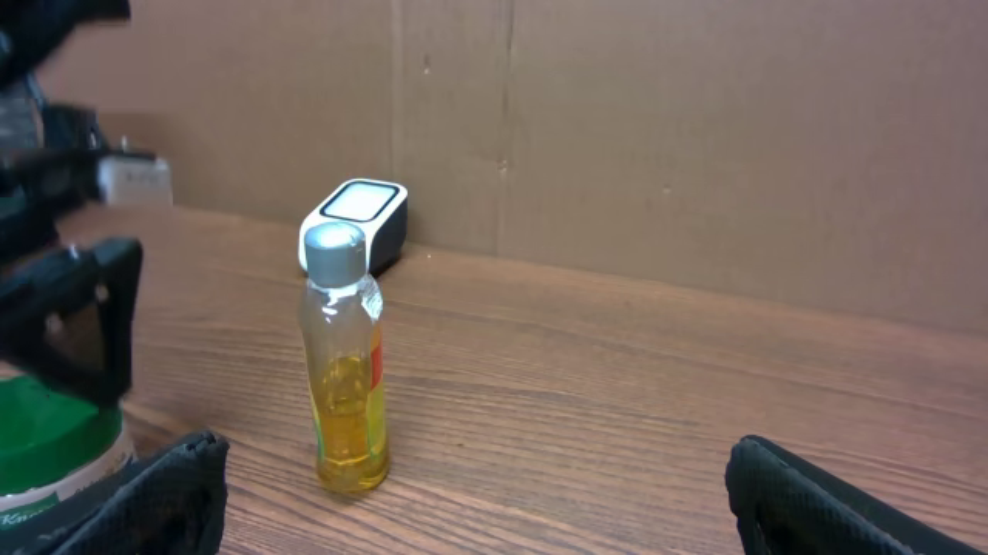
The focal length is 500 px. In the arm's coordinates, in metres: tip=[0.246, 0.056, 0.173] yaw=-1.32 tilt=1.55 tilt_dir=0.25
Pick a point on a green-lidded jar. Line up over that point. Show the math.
Green-lidded jar: pixel (67, 446)
Where the gripper would land: below the image
Error right in the image ≈ -0.189 m
Error up in the image ≈ 0.100 m
Image right, in the arm's axes = (cos(yaw), sin(yaw)) = (cos(-1.32), sin(-1.32)) = (0.248, -0.969)
Image up, in the arm's axes = (-sin(yaw), cos(yaw)) = (0.969, 0.248)
Move = error right × image right + error up × image up = -0.189 × (0.248, -0.969) + 0.100 × (0.969, 0.248) = (0.050, 0.208) m
Target = tip + move = (0.246, 0.056) + (0.050, 0.208) = (0.296, 0.264) m
Length of the move = √(0.050² + 0.208²) = 0.214 m
Already lined up (within 0.02 m)? 0.214 ≥ 0.02, so no
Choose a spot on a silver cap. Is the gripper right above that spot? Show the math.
Silver cap: pixel (334, 239)
Where the gripper would land: below the image
Error right in the image ≈ -0.078 m
Error up in the image ≈ 0.166 m
Image right, in the arm's axes = (cos(yaw), sin(yaw)) = (cos(-1.32), sin(-1.32)) = (0.248, -0.969)
Image up, in the arm's axes = (-sin(yaw), cos(yaw)) = (0.969, 0.248)
Move = error right × image right + error up × image up = -0.078 × (0.248, -0.969) + 0.166 × (0.969, 0.248) = (0.142, 0.117) m
Target = tip + move = (0.246, 0.056) + (0.142, 0.117) = (0.388, 0.173) m
Length of the move = √(0.142² + 0.117²) = 0.184 m
Lined up (within 0.02 m)? 0.184 ≥ 0.02, so no
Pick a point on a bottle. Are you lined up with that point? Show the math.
Bottle: pixel (341, 299)
Where the gripper would land: below the image
Error right in the image ≈ -0.074 m
Error up in the image ≈ 0.161 m
Image right, in the arm's axes = (cos(yaw), sin(yaw)) = (cos(-1.32), sin(-1.32)) = (0.248, -0.969)
Image up, in the arm's axes = (-sin(yaw), cos(yaw)) = (0.969, 0.248)
Move = error right × image right + error up × image up = -0.074 × (0.248, -0.969) + 0.161 × (0.969, 0.248) = (0.138, 0.112) m
Target = tip + move = (0.246, 0.056) + (0.138, 0.112) = (0.384, 0.168) m
Length of the move = √(0.138² + 0.112²) = 0.178 m
Lined up (within 0.02 m)? 0.178 ≥ 0.02, so no
